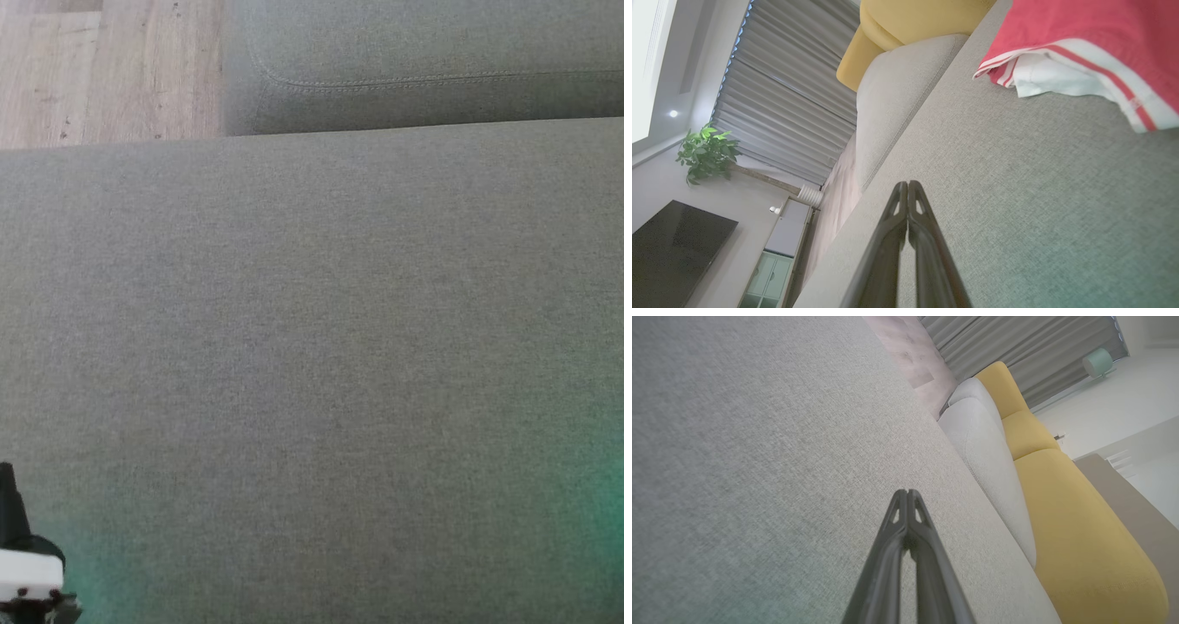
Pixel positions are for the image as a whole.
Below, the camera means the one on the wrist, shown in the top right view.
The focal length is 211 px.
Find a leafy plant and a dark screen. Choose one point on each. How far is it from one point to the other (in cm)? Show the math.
Leafy plant: at (707, 156), depth ~ 265.9 cm
Dark screen: at (674, 252), depth ~ 189.6 cm
Gap in the image plane ~ 103.6 cm
Depth gap = 265.9 - 189.6 = 76.3 cm
Total distance = sqrt(gap in the image plane**2 + depth gap**2) = sqrt(103.6**2 + 76.3**2) = 128.7 cm
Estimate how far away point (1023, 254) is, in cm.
13.0
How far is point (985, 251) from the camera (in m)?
0.15
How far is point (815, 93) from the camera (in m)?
3.35
